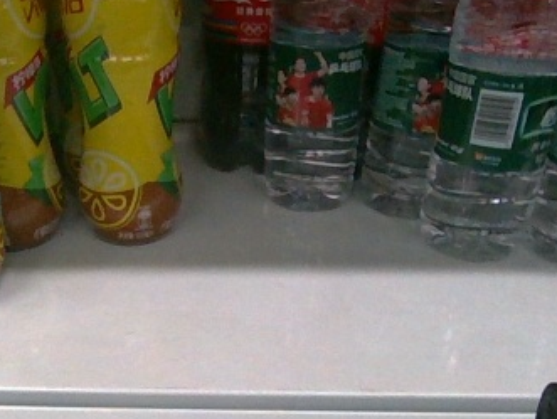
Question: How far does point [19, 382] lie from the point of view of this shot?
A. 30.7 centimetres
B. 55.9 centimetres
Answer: A. 30.7 centimetres

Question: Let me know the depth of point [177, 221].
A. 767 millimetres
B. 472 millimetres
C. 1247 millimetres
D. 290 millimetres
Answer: B. 472 millimetres

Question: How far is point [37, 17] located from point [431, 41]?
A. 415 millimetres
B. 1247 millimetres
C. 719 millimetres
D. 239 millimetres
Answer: D. 239 millimetres

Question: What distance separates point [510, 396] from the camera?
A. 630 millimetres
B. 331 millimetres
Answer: B. 331 millimetres

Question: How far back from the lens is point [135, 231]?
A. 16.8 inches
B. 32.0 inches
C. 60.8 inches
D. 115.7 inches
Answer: A. 16.8 inches

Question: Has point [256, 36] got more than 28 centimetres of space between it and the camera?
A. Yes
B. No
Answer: A. Yes

